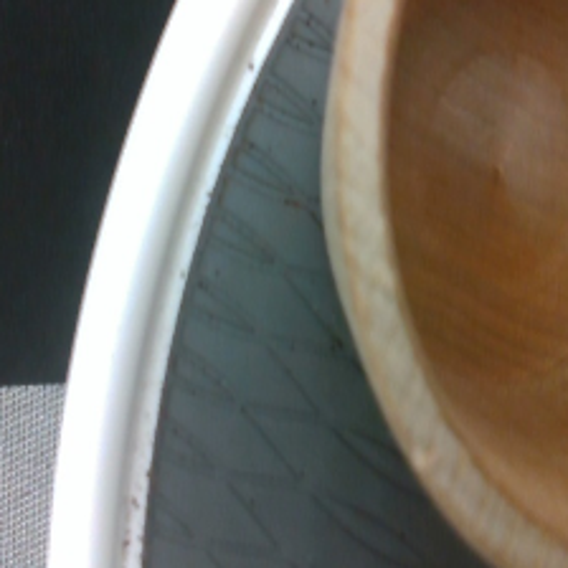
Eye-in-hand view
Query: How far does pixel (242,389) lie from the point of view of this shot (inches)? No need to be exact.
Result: 5 in.
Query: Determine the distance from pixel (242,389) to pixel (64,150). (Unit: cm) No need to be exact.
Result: 22 cm.
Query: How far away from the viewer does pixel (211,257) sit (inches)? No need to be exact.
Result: 5 in.
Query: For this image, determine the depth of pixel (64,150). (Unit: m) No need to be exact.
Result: 0.31 m.
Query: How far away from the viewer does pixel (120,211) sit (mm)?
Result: 114 mm.
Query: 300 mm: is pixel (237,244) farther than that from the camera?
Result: No.
